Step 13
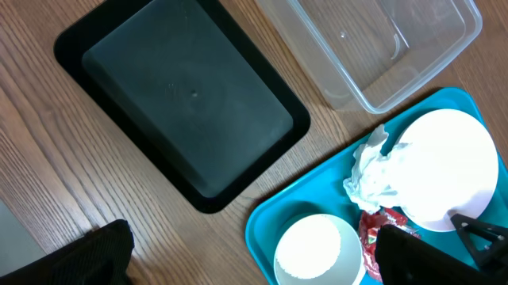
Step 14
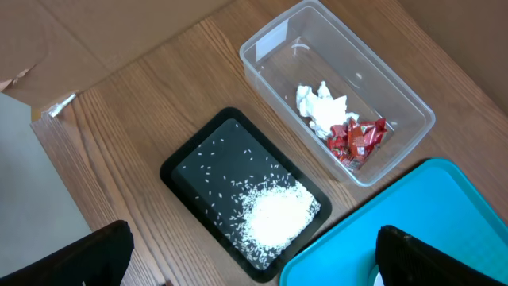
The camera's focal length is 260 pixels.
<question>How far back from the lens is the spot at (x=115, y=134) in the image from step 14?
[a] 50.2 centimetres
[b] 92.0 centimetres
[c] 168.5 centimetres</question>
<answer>[a]</answer>
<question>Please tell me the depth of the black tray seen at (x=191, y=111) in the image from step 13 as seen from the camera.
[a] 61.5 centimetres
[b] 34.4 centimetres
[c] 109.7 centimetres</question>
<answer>[b]</answer>
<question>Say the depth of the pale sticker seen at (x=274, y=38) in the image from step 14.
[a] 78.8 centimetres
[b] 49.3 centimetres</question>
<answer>[b]</answer>
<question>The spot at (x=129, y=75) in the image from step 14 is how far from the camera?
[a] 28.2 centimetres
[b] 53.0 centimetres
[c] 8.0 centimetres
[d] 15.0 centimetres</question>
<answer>[b]</answer>
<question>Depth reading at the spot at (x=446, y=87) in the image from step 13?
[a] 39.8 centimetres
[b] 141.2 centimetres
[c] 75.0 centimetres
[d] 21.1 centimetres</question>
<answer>[a]</answer>
